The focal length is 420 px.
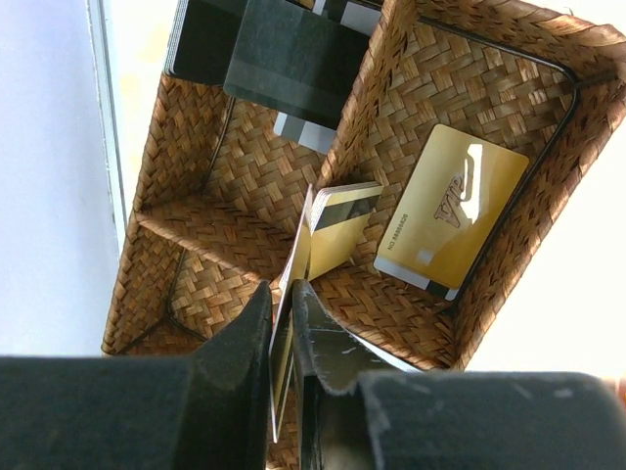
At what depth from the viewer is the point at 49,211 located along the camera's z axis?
0.311 m

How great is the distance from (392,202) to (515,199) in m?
0.070

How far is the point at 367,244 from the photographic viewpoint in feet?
0.931

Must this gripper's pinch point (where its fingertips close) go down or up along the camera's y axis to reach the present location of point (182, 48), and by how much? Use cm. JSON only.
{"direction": "up", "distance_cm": 11.3}

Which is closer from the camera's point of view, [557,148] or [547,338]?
[557,148]

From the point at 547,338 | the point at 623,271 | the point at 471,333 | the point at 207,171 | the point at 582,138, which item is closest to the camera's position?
the point at 582,138

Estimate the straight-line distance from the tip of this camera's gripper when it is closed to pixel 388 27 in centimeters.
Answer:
12.3

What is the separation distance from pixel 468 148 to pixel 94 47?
0.286 meters

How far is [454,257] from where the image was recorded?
26.8cm

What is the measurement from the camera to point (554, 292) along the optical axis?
10.26 inches

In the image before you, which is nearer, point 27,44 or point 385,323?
point 385,323

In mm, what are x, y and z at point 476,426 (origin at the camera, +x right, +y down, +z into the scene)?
(13, 15, 35)

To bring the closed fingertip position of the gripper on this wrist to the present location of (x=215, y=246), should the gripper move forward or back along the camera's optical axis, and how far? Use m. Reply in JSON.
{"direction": "forward", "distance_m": 0.093}

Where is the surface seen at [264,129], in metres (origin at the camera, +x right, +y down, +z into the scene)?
(-0.033, -0.071, 0.285)

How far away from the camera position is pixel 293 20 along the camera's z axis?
223 millimetres

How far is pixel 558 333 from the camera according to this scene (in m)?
0.266

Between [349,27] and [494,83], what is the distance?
86mm

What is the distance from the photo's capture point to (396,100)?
0.255 meters

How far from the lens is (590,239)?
0.815 ft

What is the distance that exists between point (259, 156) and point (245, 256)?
0.081m

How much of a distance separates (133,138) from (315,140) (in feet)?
0.521

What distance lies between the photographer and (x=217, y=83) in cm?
23.3

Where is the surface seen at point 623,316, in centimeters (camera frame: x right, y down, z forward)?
(17.8, 4.7, 25.3)

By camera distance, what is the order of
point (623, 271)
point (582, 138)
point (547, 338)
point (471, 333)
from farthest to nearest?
point (547, 338), point (623, 271), point (471, 333), point (582, 138)

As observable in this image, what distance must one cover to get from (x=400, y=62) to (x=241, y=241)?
0.466ft

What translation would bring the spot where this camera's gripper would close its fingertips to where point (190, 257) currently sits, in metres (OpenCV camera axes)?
(-0.087, -0.002, 0.180)

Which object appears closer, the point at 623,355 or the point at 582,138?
the point at 582,138
